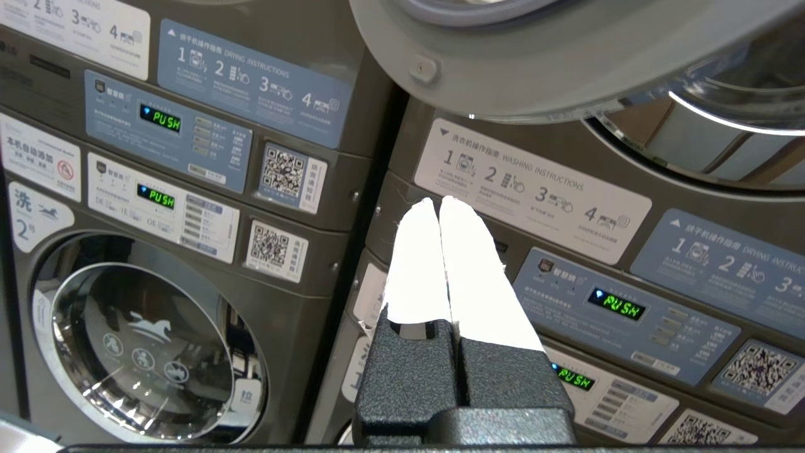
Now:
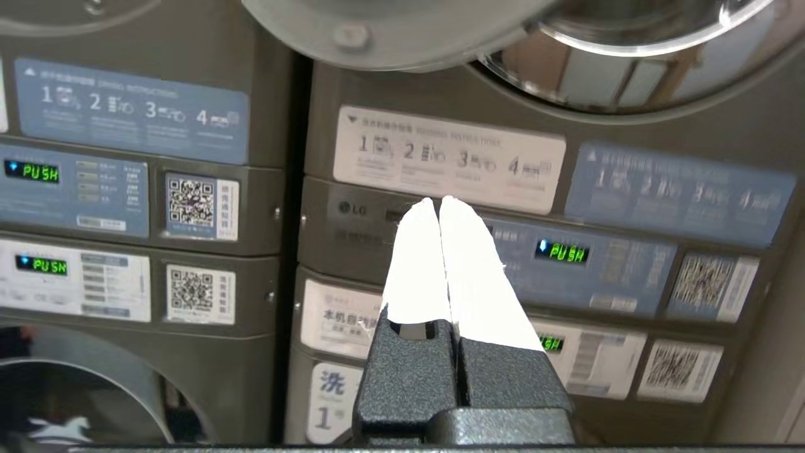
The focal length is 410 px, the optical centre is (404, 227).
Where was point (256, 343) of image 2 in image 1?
[313, 302]
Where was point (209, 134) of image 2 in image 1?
[310, 116]
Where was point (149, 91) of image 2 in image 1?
[266, 67]
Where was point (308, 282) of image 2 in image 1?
[370, 265]
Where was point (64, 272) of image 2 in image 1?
[171, 206]
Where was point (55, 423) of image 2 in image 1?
[147, 319]
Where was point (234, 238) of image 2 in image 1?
[313, 211]
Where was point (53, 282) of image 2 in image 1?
[162, 212]
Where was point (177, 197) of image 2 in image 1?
[272, 165]
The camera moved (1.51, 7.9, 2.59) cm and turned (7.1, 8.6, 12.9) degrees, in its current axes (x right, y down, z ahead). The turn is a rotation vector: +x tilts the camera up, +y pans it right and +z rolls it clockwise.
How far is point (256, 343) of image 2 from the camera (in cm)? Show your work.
In image 1: (313, 302)
Lens distortion: small
Without the rotation = (313, 302) rotated by (-7.1, -8.6, -12.9) degrees = (269, 388)
Disparity in y = 388 - 343 = 45 px
Pixels from centre = 388 - 227 = 161 px
Depth = (focal length × move down - pixels from centre × move ahead) / disparity = (410 × 7.9 - 161 × 2.59) / 45 = (3239 - 416.99) / 45 = 2822.01 / 45 = 62.7 cm
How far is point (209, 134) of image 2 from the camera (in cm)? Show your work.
In image 1: (310, 116)
Lens distortion: small
Without the rotation = (310, 116) rotated by (-7.1, -8.6, -12.9) degrees = (228, 196)
Disparity in y = 196 - 134 = 62 px
Pixels from centre = 196 - 227 = -31 px
Depth = (focal length × move down - pixels from centre × move ahead) / disparity = (410 × 7.9 - (-31) × 2.59) / 62 = (3239 - (-80.29)) / 62 = 3319.29 / 62 = 53.5 cm
